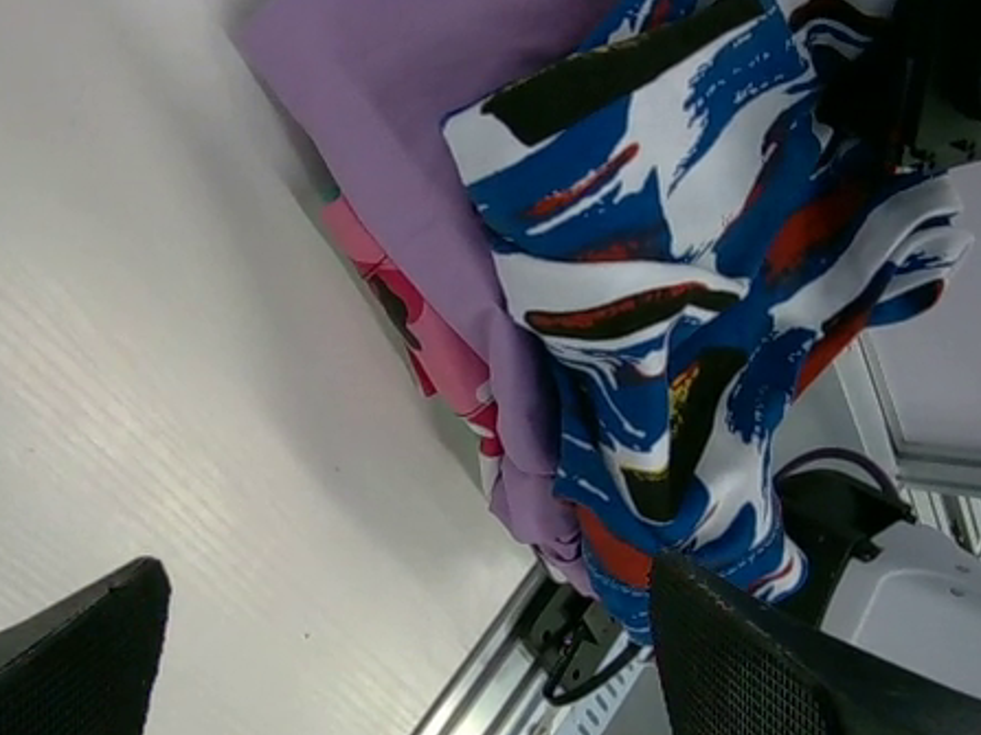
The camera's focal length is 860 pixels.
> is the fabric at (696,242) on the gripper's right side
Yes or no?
Yes.
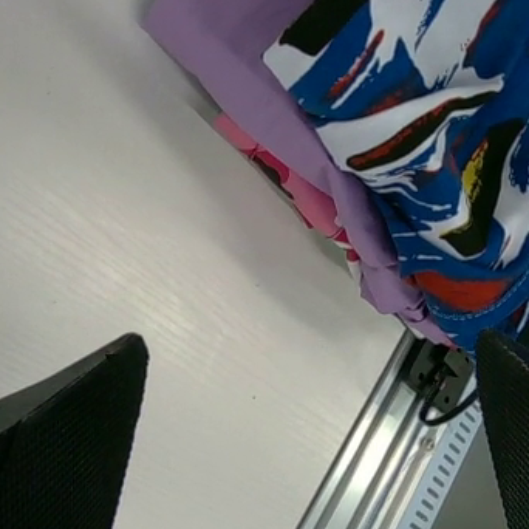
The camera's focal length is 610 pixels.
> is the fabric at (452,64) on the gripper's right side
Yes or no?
Yes.
